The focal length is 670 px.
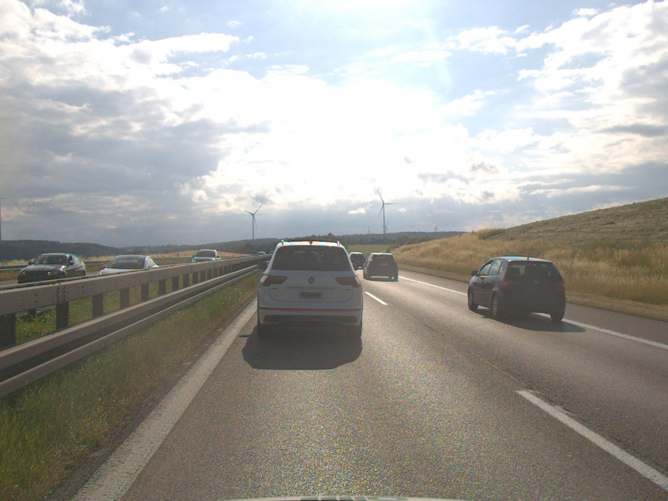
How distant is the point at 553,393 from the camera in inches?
295

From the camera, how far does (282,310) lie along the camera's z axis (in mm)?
10637

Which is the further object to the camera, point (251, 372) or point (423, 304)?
point (423, 304)

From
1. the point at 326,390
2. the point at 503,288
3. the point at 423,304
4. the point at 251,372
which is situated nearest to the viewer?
the point at 326,390

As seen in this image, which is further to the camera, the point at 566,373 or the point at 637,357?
the point at 637,357

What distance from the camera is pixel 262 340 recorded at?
36.5 feet

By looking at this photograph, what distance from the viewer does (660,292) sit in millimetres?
24296

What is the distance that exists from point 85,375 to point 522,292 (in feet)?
36.7

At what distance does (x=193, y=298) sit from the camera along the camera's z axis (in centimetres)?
1346

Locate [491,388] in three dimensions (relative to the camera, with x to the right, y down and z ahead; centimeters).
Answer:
(177, 148, 764)

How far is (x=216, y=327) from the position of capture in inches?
515

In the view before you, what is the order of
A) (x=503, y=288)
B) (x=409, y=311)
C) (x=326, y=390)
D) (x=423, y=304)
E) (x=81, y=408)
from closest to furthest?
(x=81, y=408), (x=326, y=390), (x=503, y=288), (x=409, y=311), (x=423, y=304)

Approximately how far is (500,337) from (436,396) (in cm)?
546

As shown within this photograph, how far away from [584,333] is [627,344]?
1573 mm

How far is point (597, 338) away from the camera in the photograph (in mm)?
12466

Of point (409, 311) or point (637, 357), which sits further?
point (409, 311)

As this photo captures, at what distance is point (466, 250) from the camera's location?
77.9 meters

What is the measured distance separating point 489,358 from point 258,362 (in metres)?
3.31

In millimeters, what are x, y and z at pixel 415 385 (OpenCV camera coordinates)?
(943, 1485, 7820)

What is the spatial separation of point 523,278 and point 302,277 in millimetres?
6669

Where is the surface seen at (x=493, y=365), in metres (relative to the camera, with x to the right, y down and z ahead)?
(2.15, 1.47, 9.13)

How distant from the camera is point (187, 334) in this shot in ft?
33.7

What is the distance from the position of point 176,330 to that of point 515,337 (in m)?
6.27
